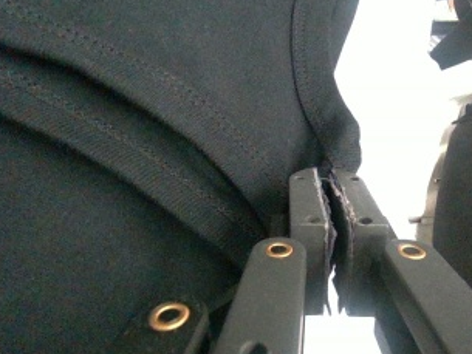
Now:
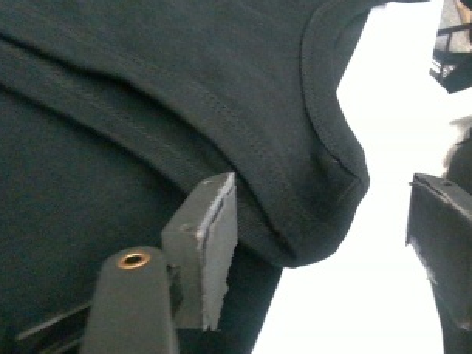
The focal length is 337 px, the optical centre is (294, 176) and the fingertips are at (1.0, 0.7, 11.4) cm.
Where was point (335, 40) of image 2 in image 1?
[333, 5]
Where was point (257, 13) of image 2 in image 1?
out of view
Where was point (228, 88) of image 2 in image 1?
[206, 76]
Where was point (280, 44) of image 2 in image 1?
[270, 10]
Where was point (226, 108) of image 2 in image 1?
[208, 101]
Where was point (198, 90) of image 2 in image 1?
[172, 81]
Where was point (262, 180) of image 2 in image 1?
[255, 185]
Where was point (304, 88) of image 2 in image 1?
[295, 67]
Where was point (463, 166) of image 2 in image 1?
[462, 147]
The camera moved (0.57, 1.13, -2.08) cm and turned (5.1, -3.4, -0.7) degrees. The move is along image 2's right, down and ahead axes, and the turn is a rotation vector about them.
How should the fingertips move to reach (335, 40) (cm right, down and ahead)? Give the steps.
Match in image 1: (333, 5)
Lens distortion: small
Without the rotation = (333, 5) rotated by (-5.1, 3.4, 0.7) degrees = (353, 40)
Shift in x = 353 - 335 = 18 px
Pixels from centre = 353 - 294 = 59 px
Depth = (focal length * move right - pixels from centre * move ahead) / shift = (337 * 0.57 - 59 * (-2.08)) / 18 = (192.09 - (-122.72)) / 18 = 314.81 / 18 = 17.5 cm
Right of the camera = (x - centre x) * depth / focal length = (335 - 294) * 17.5 / 337 = 2.1 cm
Down from the camera = (y - centre y) * depth / focal length = (40 - 176) * 17.5 / 337 = -7.1 cm
From the fingertips = (right, down, depth) - fingertips = (2.1, -7.1, 17.5) - (1.0, 0.7, 11.4) = (1.1, -7.8, 6.1) cm
If I closed now, would that point be between the fingertips? no
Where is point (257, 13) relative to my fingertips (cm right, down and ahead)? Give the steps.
Match in image 1: out of view, so can't triangulate
Estimated depth: about 16.5 cm
Right of the camera = (x - centre x) * depth / focal length = (257 - 294) * 16.5 / 337 = -1.8 cm
Down from the camera = (y - centre y) * depth / focal length = (13 - 176) * 16.5 / 337 = -8.0 cm
From the fingertips = (right, down, depth) - fingertips = (-1.8, -8.0, 16.5) - (1.0, 0.7, 11.4) = (-2.8, -8.7, 5.1) cm
If I closed now, would that point be between the fingertips? no
